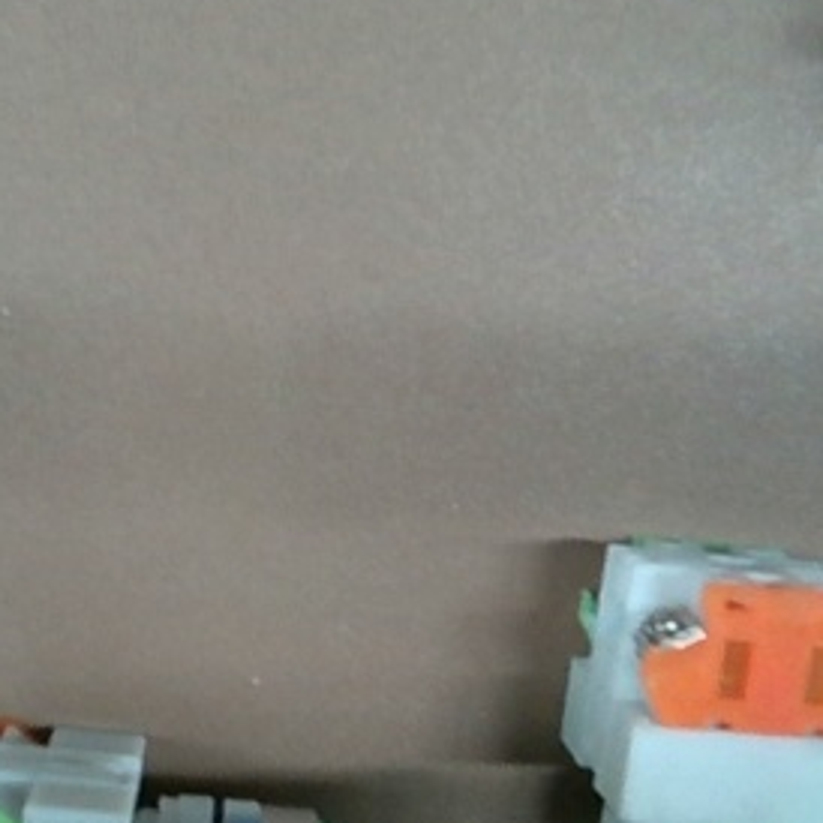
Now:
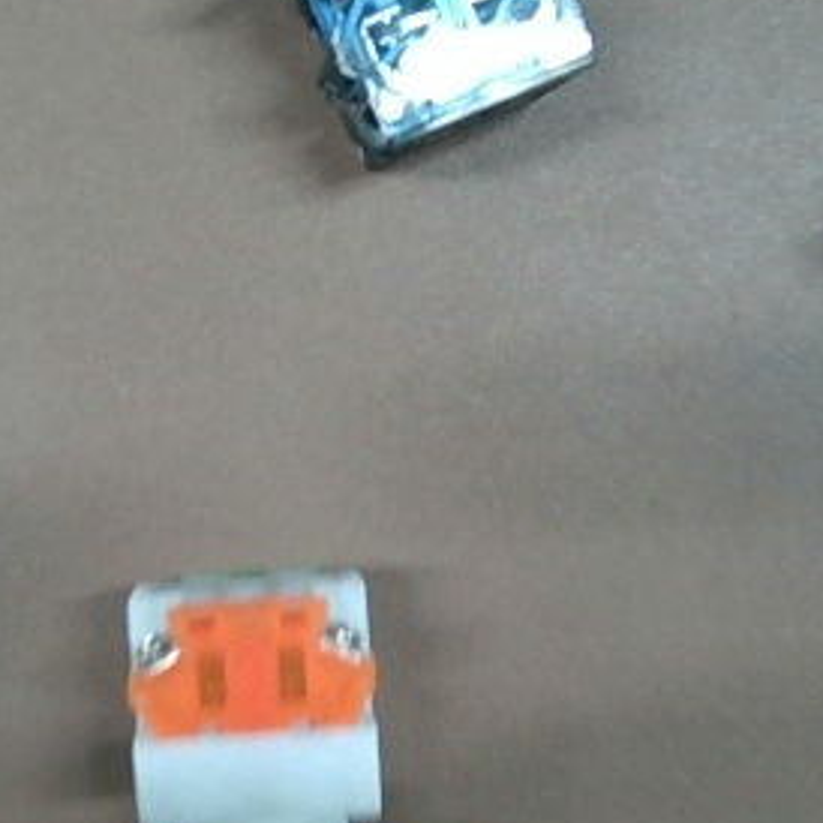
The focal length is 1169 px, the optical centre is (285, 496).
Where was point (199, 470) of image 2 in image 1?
[680, 423]
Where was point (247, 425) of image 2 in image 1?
[742, 382]
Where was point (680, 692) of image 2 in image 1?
out of view
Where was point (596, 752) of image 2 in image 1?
out of view
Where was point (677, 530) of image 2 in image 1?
out of view
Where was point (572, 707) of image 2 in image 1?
out of view
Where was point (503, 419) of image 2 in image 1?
out of view
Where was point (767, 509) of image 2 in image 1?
out of view
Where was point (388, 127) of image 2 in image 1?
out of view
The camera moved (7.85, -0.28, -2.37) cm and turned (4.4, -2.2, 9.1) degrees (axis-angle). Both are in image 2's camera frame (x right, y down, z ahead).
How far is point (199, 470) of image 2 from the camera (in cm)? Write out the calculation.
Same point in image 1: (680, 423)
Lens distortion: small
With the camera's turn undone = (680, 423) rotated by (-4.4, 2.2, -9.1) degrees = (719, 446)
Parallax in x = 719 − 199 = 520 px
Pixels from centre = 719 − 285 = 434 px
Depth = (focal length × move right − pixels from centre × move ahead) / parallax = (1169 × 7.85 − 434 × (-2.37)) / 520 = (9176.65 − (-1028.58)) / 520 = 10205.23 / 520 = 19.6 cm
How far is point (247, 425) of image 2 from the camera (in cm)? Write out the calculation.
Same point in image 1: (742, 382)
Lens distortion: small
With the camera's turn undone = (742, 382) rotated by (-4.4, 2.2, -9.1) degrees = (774, 396)
Parallax in x = 774 − 247 = 527 px
Pixels from centre = 774 − 285 = 489 px
Depth = (focal length × move right − pixels from centre × move ahead) / parallax = (1169 × 7.85 − 489 × (-2.37)) / 527 = (9176.65 − (-1158.93)) / 527 = 10335.58 / 527 = 19.6 cm
